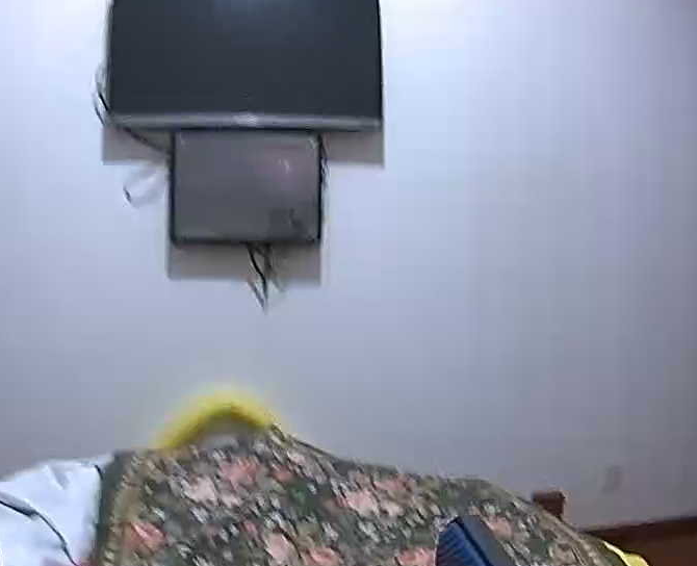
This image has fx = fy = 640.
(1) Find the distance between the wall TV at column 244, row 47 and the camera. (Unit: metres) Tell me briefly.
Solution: It's 1.63m away.
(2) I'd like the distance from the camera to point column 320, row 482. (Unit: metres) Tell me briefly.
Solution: The depth is 0.99m.
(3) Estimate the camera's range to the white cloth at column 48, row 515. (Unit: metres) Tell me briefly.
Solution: I'd say 0.82m.
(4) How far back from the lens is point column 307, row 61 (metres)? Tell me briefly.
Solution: I'd estimate 1.66m.
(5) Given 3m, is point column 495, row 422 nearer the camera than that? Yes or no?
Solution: Yes
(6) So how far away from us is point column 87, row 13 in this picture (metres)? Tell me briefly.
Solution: That's 1.60m.
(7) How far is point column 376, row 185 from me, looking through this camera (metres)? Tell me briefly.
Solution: It's about 1.78m away.
